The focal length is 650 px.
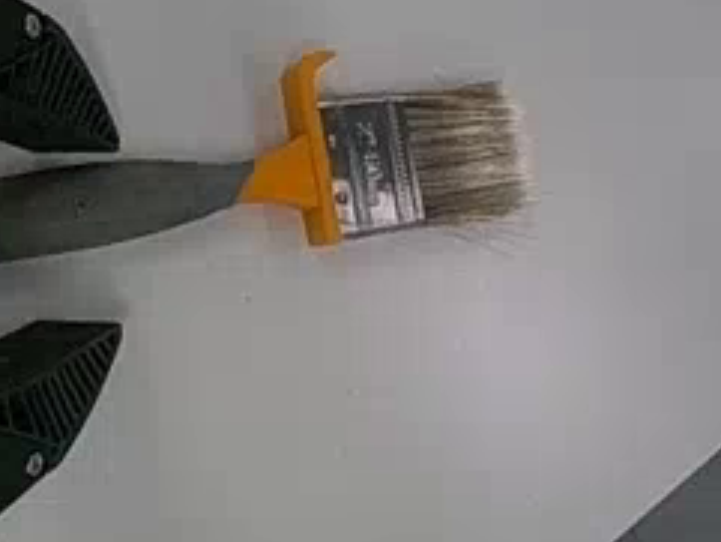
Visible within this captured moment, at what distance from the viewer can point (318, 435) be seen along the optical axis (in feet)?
0.755

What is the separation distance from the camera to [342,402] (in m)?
0.235

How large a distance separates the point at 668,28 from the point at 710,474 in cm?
157.0

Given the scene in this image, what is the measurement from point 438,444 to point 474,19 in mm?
174

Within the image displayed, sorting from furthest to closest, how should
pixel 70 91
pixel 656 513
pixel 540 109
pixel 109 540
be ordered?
pixel 656 513
pixel 540 109
pixel 109 540
pixel 70 91

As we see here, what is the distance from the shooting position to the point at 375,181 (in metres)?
0.225

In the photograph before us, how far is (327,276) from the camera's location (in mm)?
234

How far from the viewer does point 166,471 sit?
20.4 cm

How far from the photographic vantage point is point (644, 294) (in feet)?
1.040

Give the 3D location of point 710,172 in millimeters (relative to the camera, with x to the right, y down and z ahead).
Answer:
(180, -51, 343)

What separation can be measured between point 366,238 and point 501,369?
89mm

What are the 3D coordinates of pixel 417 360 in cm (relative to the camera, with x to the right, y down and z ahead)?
(2.1, 3.4, 25.2)

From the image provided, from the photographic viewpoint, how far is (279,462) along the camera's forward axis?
0.731 ft

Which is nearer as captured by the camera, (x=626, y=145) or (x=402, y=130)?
(x=402, y=130)

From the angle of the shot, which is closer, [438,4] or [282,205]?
[282,205]

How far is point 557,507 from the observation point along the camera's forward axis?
285 mm

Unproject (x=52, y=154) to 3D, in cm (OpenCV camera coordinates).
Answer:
(-9.2, -3.5, 18.8)

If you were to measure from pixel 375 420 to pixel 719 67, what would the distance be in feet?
0.881

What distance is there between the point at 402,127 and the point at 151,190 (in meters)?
0.092

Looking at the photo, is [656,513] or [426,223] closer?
[426,223]

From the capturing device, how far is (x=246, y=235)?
0.219m

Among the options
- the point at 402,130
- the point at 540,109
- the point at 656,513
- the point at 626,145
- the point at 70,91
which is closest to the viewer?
the point at 70,91

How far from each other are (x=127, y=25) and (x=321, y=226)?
9.0 centimetres
